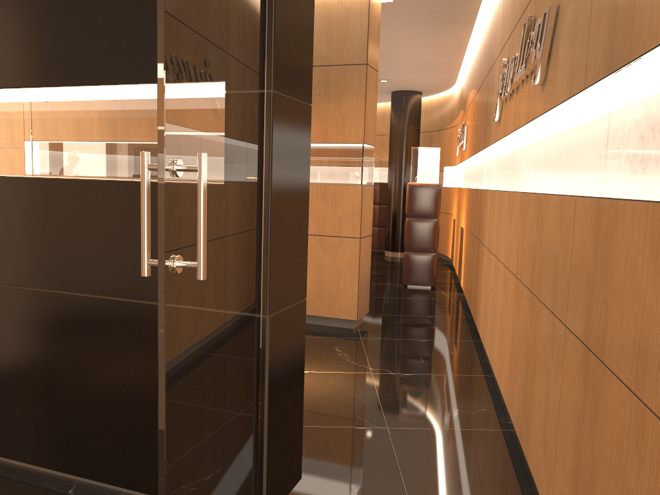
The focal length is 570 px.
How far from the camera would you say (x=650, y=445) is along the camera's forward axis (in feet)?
4.63

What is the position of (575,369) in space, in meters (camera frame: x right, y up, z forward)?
(0.90, -0.45, 2.10)

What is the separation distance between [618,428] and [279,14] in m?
1.82

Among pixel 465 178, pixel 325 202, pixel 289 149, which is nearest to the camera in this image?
pixel 289 149

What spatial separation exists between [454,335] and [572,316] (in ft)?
11.7

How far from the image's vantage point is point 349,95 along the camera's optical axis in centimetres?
552

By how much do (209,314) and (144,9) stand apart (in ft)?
4.53

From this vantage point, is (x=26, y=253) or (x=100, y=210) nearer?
(x=100, y=210)

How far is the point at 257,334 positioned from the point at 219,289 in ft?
1.65

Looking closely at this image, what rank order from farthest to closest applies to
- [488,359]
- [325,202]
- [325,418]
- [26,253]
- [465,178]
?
[465,178] > [325,202] > [488,359] > [325,418] > [26,253]

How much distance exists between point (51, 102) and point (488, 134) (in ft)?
13.0

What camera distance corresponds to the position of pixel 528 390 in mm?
2925

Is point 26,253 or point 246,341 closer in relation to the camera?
point 246,341

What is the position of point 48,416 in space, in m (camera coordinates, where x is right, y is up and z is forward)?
(-1.34, -0.80, 2.72)

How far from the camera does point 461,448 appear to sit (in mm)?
3234

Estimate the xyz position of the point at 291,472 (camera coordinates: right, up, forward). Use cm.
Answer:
(-18, -103, 262)

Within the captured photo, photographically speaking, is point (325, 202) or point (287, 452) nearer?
point (287, 452)

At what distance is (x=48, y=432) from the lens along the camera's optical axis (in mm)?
2732

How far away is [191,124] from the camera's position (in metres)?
1.50

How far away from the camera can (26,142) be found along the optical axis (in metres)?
2.61

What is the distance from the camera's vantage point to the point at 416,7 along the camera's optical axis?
5.96 meters

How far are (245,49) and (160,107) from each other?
2.17 feet

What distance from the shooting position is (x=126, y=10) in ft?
7.73
